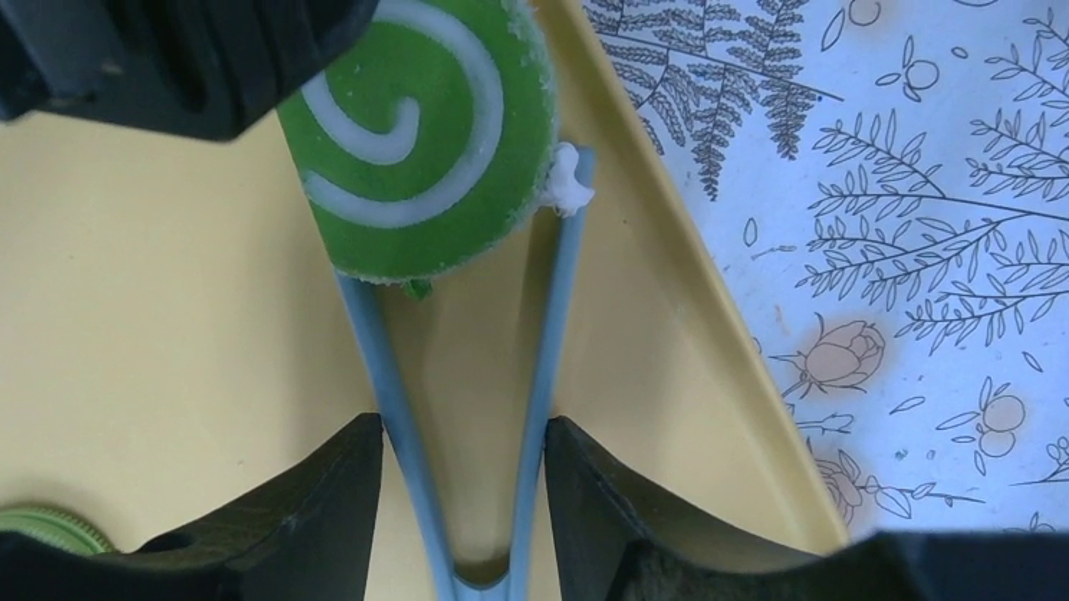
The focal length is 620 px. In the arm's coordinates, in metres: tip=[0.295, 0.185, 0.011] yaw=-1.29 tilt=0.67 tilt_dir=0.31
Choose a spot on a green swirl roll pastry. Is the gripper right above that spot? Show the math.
Green swirl roll pastry: at (420, 128)
Spot straight below the gripper: (463, 422)
Offset right in the picture: about -0.006 m
Offset up in the picture: about 0.064 m
Picture right, in the arm's axes = (cos(yaw), sin(yaw)) = (cos(-1.29), sin(-1.29)) = (0.277, -0.961)
Picture up, in the arm's axes = (-sin(yaw), cos(yaw)) = (0.961, 0.277)
Move = offset right * picture right + offset up * picture up = -0.006 * (0.277, -0.961) + 0.064 * (0.961, 0.277) = (0.060, 0.023) m
Target = tip + move = (0.295, 0.185) + (0.060, 0.023) = (0.355, 0.208) m
Distance to move = sqrt(0.060^2 + 0.023^2) = 0.064 m
Lined up (within 0.02 m)? 0.064 >= 0.02, so no
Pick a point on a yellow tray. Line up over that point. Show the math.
Yellow tray: at (107, 367)
Spot straight below the gripper: (463, 422)
Offset right in the picture: about -0.088 m
Offset up in the picture: about 0.015 m
Picture right, in the arm's axes = (cos(yaw), sin(yaw)) = (cos(-1.29), sin(-1.29)) = (0.277, -0.961)
Picture up, in the arm's axes = (-sin(yaw), cos(yaw)) = (0.961, 0.277)
Move = offset right * picture right + offset up * picture up = -0.088 * (0.277, -0.961) + 0.015 * (0.961, 0.277) = (-0.010, 0.089) m
Target = tip + move = (0.295, 0.185) + (-0.010, 0.089) = (0.285, 0.274) m
Distance to move = sqrt((-0.010)^2 + 0.089^2) = 0.090 m
Lined up already (within 0.02 m)? 0.090 >= 0.02, so no
